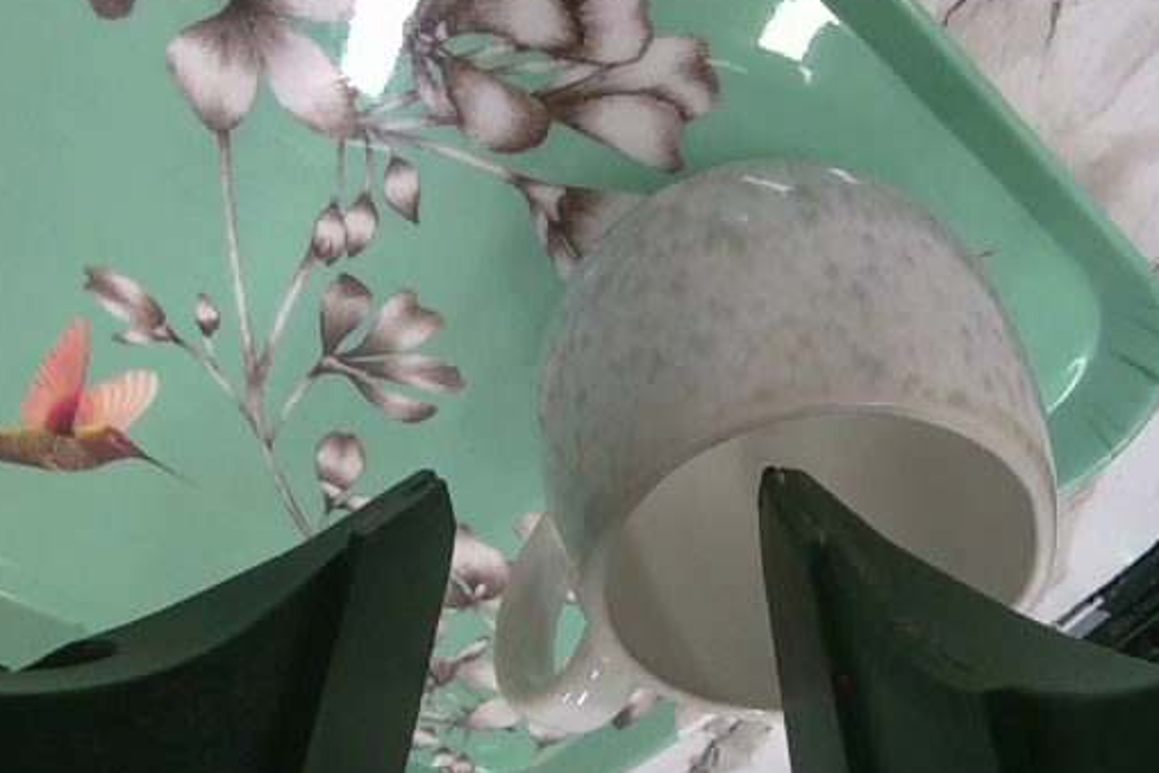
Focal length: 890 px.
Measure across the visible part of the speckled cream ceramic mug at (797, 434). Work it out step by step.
Real size ~ 8.4 cm
Edges: (544, 456), (1045, 414)
Apparent size = sqrt((1045 - 544)**2 + (456 - 414)**2) = 503 px
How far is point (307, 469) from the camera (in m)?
0.243
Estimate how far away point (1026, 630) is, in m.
0.080
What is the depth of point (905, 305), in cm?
13.7
